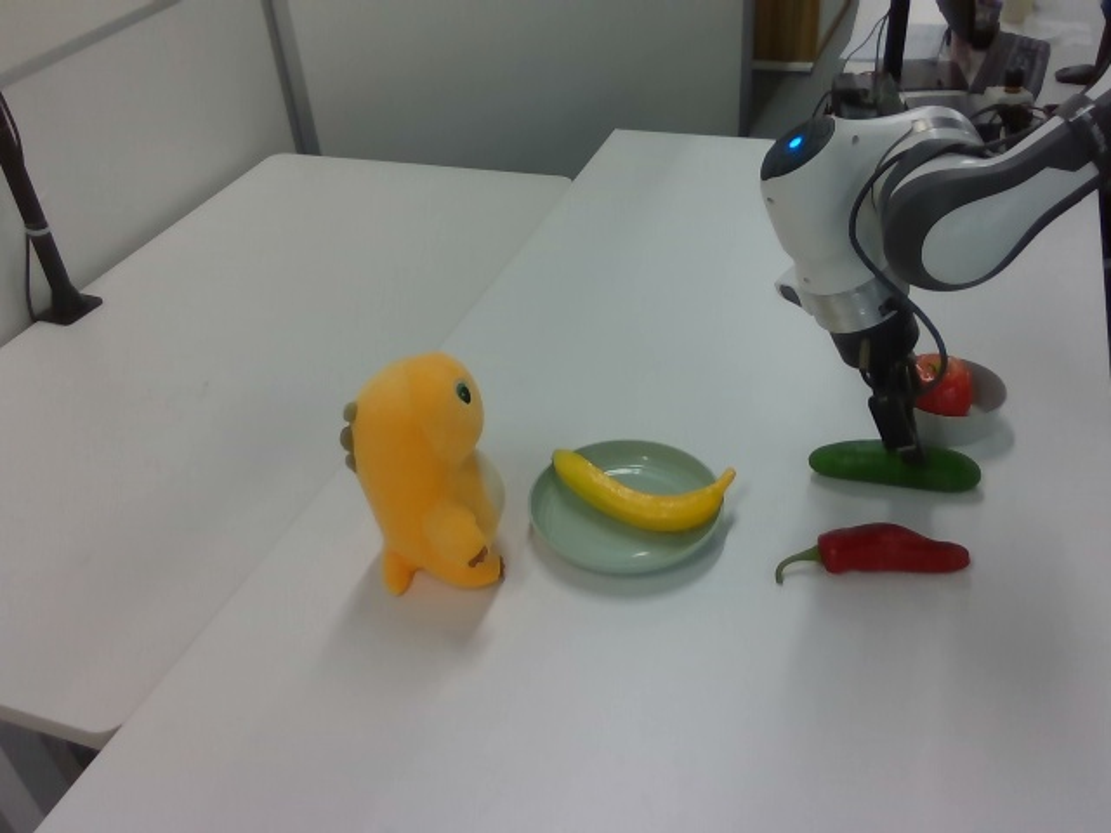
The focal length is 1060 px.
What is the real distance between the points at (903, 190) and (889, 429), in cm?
25.4
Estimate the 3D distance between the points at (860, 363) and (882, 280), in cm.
9.5
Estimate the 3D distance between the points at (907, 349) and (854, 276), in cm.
10.7
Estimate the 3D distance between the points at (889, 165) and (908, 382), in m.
0.232
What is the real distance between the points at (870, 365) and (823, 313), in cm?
7.3
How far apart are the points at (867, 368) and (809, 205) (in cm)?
19.0
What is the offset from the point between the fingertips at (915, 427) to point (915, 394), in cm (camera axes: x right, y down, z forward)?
0.9, -3.4, 2.6
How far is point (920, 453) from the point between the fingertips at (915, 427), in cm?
5.1
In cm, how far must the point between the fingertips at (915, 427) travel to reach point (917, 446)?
5.5
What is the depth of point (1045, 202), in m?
0.780
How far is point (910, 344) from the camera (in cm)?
97.1
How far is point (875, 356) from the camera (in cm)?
96.9
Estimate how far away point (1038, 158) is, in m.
0.763
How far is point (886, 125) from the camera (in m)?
0.866
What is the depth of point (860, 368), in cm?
98.8
